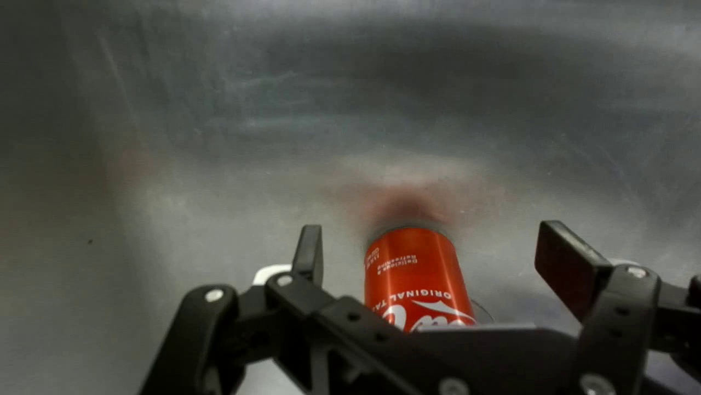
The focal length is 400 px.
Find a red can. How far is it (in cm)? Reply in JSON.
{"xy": [414, 269], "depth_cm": 20.4}
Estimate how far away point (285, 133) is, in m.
0.20
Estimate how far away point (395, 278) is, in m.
0.20
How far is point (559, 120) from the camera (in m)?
0.20
